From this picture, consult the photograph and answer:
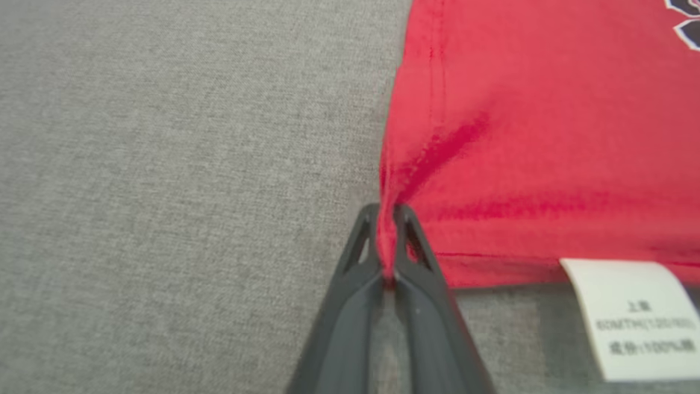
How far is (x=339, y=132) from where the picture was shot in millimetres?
142

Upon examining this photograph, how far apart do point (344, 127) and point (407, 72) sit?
37 millimetres

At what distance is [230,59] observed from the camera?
17.2cm

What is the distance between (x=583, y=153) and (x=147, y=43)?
20.2 cm

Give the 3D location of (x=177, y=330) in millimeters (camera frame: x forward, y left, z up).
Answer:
(113, 49, -39)

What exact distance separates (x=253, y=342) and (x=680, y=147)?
0.538 ft

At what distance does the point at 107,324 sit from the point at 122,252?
2.2 centimetres

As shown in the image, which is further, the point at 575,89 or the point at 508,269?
the point at 575,89

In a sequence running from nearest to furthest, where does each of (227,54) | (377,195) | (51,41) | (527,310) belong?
(527,310) < (377,195) < (227,54) < (51,41)

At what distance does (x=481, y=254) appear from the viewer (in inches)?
4.22

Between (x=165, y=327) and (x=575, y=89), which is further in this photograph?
(x=575, y=89)

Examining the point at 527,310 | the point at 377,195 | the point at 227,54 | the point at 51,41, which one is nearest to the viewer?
the point at 527,310

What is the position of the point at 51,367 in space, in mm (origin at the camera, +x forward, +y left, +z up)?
(112, 85, -49)

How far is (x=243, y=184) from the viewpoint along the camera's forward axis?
0.134 metres

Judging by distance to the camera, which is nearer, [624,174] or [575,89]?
[624,174]

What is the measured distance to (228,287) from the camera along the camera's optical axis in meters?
0.117

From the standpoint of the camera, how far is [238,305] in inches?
4.49

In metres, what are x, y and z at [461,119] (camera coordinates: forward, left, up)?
(0.131, -0.041, 0.029)

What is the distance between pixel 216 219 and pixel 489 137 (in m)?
0.101

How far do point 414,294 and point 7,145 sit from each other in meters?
0.174

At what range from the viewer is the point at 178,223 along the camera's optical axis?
0.423ft

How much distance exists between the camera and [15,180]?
0.146 m

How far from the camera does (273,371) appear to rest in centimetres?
10.5
